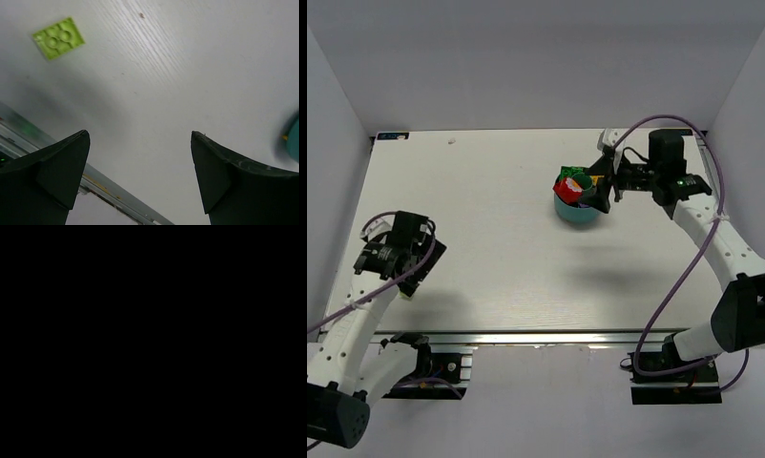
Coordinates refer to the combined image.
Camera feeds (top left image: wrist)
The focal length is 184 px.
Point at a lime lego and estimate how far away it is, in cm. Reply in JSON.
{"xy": [58, 38], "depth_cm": 20.4}
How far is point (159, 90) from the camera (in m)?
0.287
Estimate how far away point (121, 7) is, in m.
0.230
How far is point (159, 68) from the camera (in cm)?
27.3
